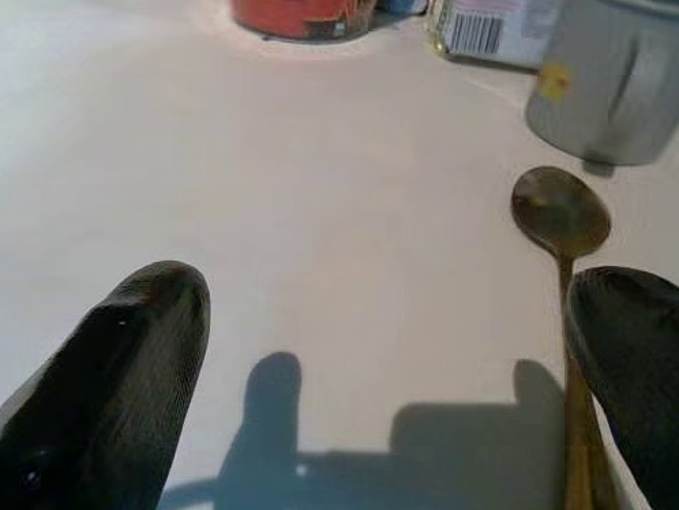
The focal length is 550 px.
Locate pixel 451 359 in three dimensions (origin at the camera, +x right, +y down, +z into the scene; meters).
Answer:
(0.036, 0.033, 0.178)

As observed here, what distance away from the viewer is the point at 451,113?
0.305 metres

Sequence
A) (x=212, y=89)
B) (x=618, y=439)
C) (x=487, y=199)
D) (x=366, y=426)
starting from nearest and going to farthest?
1. (x=618, y=439)
2. (x=366, y=426)
3. (x=487, y=199)
4. (x=212, y=89)

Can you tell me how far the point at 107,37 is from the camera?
0.341 meters

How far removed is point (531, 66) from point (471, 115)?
7.3 cm

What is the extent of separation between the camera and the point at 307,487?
14.4cm

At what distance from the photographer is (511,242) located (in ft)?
0.736

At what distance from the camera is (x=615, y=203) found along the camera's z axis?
0.250m

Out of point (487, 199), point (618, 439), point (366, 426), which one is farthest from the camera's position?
point (487, 199)

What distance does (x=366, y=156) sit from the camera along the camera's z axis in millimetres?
264

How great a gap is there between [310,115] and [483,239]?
0.394 feet

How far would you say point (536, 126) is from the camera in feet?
0.963

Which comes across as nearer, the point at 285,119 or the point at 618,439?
the point at 618,439

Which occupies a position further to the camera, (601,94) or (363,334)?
(601,94)

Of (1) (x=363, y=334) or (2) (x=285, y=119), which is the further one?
(2) (x=285, y=119)

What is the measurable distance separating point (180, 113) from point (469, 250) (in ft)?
0.531

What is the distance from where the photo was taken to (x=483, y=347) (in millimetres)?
182

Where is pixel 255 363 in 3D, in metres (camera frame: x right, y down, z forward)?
(-0.026, 0.033, 0.171)

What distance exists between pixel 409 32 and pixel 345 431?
0.318m

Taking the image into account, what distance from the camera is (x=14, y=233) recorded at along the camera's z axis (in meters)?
0.204

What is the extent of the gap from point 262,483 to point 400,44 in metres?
0.312

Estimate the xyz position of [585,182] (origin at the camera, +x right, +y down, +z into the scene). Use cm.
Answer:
(11.8, -3.5, 26.3)

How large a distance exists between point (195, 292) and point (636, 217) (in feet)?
0.709
